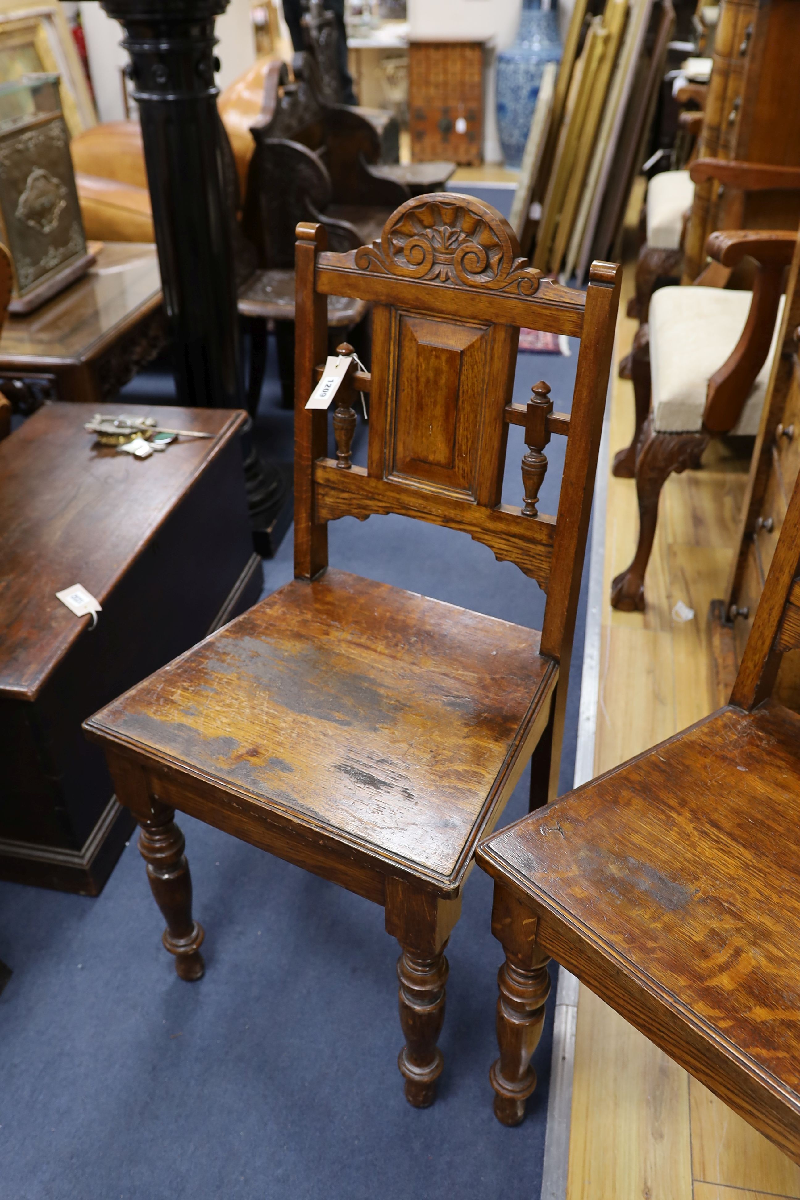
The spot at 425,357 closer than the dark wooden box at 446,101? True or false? True
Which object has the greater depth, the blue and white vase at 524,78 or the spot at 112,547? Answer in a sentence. Ranking the blue and white vase at 524,78 and the spot at 112,547 by depth, the farther comes out as the blue and white vase at 524,78.
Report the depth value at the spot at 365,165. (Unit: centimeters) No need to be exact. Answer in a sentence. The spot at 365,165 is at a depth of 257cm.
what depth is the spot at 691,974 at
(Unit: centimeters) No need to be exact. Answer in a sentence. The depth of the spot at 691,974 is 91cm.
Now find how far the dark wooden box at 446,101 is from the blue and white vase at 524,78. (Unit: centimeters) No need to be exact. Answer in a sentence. Going straight from the blue and white vase at 524,78 to the dark wooden box at 446,101 covers 30cm.
